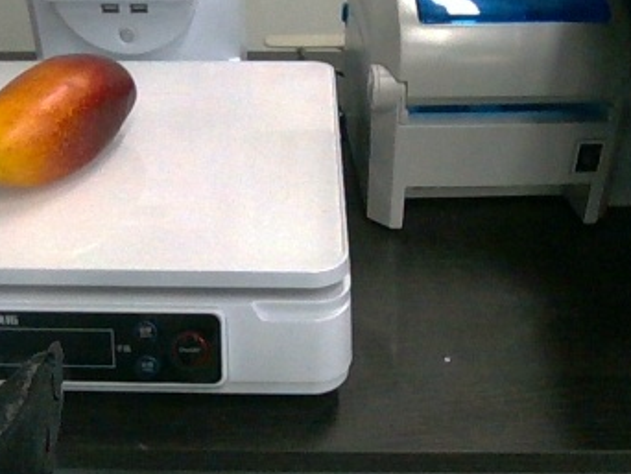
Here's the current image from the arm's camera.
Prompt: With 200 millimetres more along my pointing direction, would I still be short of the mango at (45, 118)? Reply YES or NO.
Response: YES.

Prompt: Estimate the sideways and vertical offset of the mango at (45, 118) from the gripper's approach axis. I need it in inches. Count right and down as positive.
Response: -5.6, 3.4

